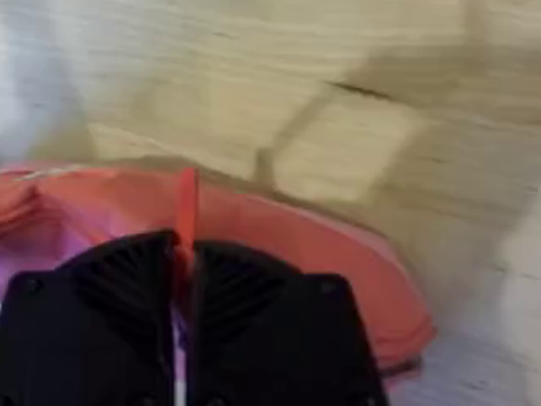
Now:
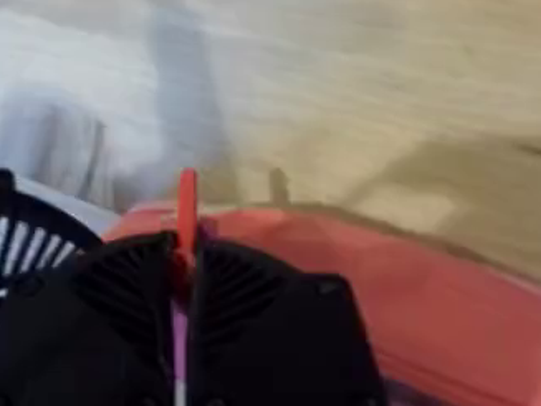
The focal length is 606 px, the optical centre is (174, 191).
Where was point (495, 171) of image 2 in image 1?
[308, 107]
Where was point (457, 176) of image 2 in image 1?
[276, 114]
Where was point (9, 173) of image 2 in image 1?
out of view
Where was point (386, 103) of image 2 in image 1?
[211, 51]
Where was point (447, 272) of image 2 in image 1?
[249, 207]
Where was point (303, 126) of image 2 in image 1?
[141, 79]
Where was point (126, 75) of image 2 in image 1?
out of view
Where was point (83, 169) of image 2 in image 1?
out of view
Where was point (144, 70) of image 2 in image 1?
out of view
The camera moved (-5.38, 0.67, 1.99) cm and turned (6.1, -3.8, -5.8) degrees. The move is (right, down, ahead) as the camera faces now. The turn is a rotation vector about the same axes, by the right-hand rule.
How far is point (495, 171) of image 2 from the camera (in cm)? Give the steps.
Same point in image 1: (308, 107)
Lens distortion: small
With the camera's turn undone = (308, 107) rotated by (-6.1, 3.8, 5.8) degrees = (354, 187)
Shift in x = 354 - 495 = -141 px
Pixels from centre = 354 - 174 = 180 px
Depth = (focal length * move right - pixels from centre * move ahead) / shift = (606 * (-5.38) - 180 * 1.99) / (-141) = (-3260.28 - 358.2) / (-141) = -3618.48 / (-141) = 25.7 cm
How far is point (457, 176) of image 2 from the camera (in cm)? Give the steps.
Same point in image 1: (276, 114)
Lens distortion: small
With the camera's turn undone = (276, 114) rotated by (-6.1, 3.8, 5.8) degrees = (321, 191)
Shift in x = 321 - 457 = -136 px
Pixels from centre = 321 - 174 = 147 px
Depth = (focal length * move right - pixels from centre * move ahead) / shift = (606 * (-5.38) - 147 * 1.99) / (-136) = (-3260.28 - 292.53) / (-136) = -3552.81 / (-136) = 26.1 cm
